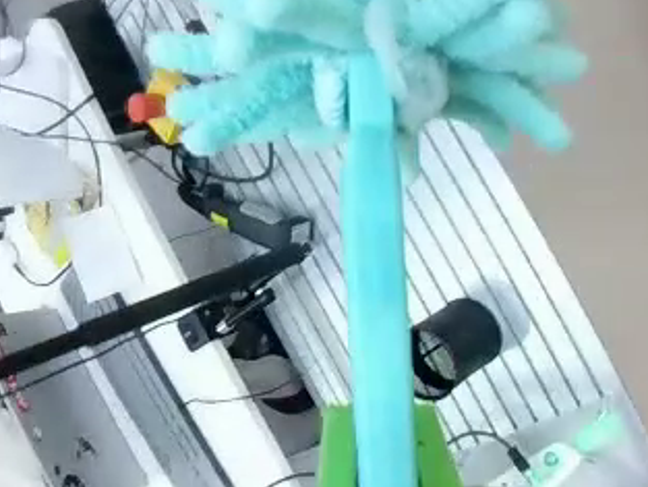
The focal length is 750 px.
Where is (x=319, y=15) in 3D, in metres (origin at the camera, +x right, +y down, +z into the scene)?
(-0.001, -0.041, 0.129)

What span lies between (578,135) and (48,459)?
87.2 cm

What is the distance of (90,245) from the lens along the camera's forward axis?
3.363 ft

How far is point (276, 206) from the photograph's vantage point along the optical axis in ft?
3.141

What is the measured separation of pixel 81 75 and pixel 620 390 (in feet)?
2.662

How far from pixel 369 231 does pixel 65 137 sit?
0.982 m

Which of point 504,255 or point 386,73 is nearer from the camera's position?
point 386,73

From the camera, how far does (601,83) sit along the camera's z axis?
0.506 meters

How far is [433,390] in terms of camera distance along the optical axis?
2.511 feet

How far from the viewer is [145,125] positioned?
3.320ft

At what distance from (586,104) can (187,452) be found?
0.767m

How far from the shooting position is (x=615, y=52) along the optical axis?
19.39 inches

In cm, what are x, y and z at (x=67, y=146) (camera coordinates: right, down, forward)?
(-37.1, -14.0, 102.7)

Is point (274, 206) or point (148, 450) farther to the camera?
point (148, 450)

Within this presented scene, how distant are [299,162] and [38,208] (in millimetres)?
463

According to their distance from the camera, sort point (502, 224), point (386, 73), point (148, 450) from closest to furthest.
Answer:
1. point (386, 73)
2. point (502, 224)
3. point (148, 450)

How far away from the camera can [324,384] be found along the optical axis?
38.49 inches

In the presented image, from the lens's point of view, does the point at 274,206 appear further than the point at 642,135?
Yes

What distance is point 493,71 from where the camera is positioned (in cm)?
14.7

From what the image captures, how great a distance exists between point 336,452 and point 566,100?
458 millimetres

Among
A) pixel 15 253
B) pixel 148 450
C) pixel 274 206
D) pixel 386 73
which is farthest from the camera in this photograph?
pixel 15 253

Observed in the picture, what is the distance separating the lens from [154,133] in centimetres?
100.6

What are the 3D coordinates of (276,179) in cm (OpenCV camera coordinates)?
(-6.1, -8.2, 94.4)
